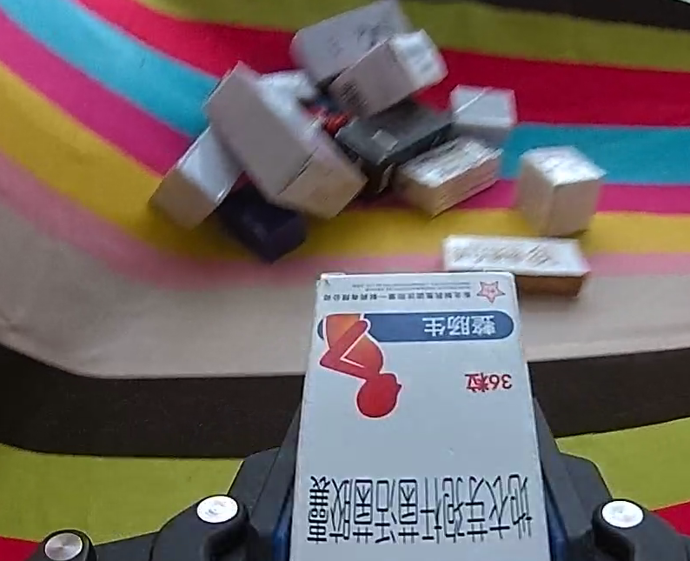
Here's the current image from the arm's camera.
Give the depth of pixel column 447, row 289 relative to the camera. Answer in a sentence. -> The camera's distance to pixel column 447, row 289 comes out to 0.110m.
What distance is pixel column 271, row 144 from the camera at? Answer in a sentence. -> Pixel column 271, row 144 lies at roughly 0.281m from the camera.
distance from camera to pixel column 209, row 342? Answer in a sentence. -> The estimated depth of pixel column 209, row 342 from the camera is 0.247m.
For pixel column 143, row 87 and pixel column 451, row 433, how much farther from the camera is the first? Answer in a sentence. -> The depth of pixel column 143, row 87 exceeds that of pixel column 451, row 433 by 0.232m.
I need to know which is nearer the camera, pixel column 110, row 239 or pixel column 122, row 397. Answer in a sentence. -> Checking pixel column 110, row 239 against pixel column 122, row 397, the one with less depth is pixel column 122, row 397.
